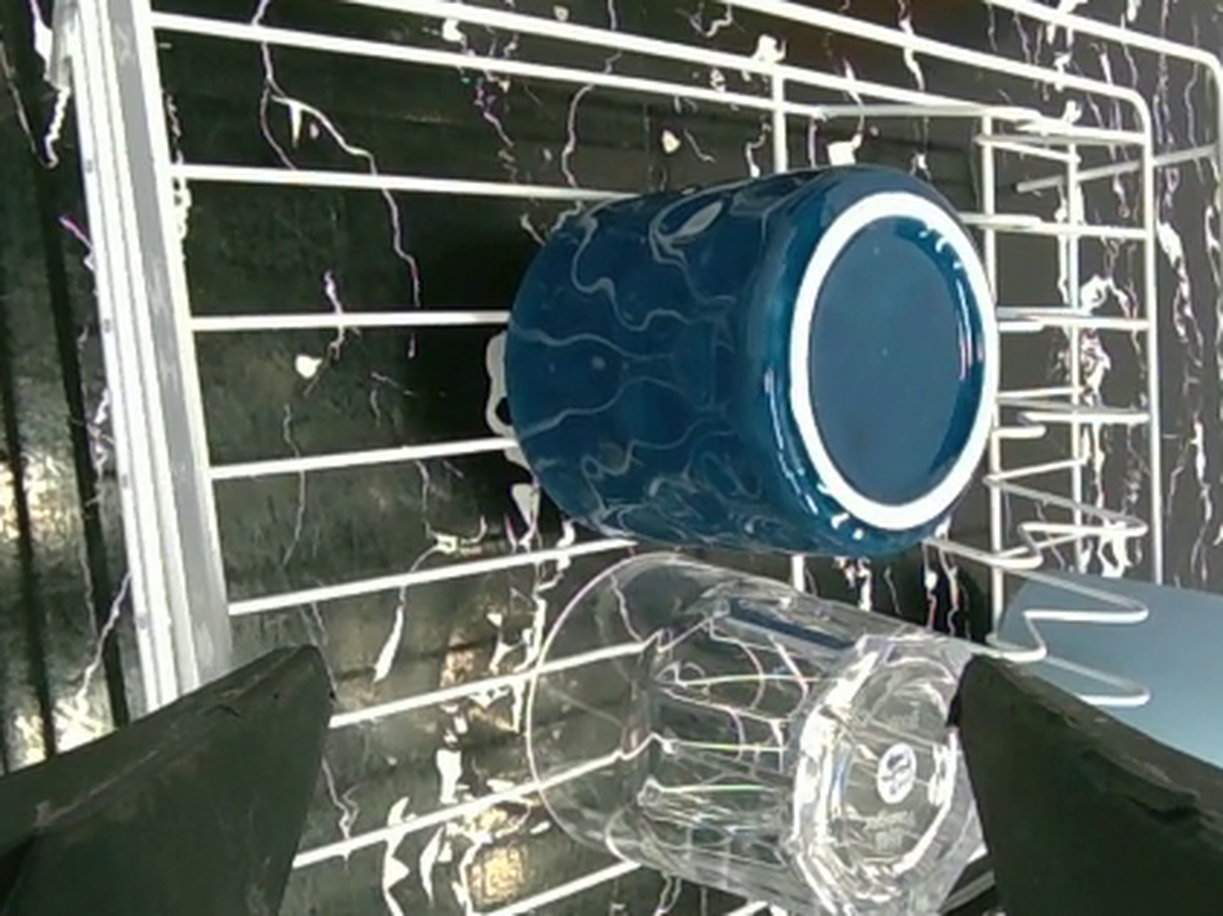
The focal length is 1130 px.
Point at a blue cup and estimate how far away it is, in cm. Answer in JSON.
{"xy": [752, 360], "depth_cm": 21.6}
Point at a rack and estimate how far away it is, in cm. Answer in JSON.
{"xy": [1047, 157], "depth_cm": 45.7}
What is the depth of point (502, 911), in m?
0.309
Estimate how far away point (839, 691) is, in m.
0.234
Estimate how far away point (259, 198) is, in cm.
25.9
